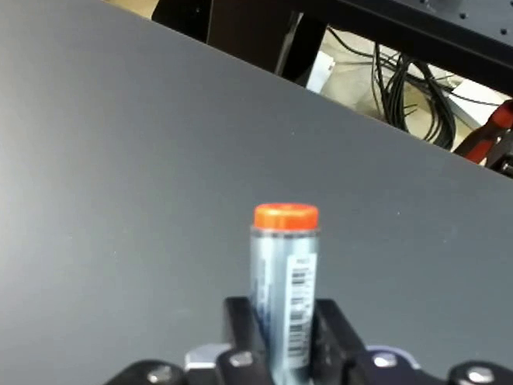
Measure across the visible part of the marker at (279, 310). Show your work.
Actual span ≈ 1.6 cm
Opposite edges: (253, 309), (312, 312)
Span in the image = √((312 − 253)² + (312 − 309)²) = 59 px
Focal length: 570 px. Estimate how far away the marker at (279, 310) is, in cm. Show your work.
Depth = focal length × actual span / span in the image = 570 × 1.6 / 59 = 15.5 cm
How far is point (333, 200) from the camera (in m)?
0.360
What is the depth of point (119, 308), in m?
0.330
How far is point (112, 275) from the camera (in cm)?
33.7
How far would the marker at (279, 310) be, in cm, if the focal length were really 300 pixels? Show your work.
Depth = focal length × actual span / span in the image = 300 × 1.6 / 59 = 8.1 cm
